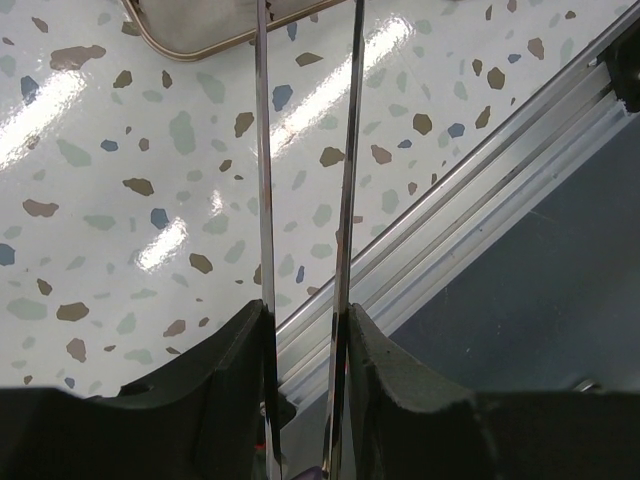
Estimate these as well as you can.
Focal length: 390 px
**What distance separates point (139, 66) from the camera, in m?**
0.24 metres

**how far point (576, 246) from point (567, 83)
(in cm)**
17 centimetres

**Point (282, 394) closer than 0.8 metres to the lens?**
yes

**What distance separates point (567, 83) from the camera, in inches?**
13 inches

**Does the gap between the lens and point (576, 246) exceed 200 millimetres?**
yes

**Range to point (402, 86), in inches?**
11 inches

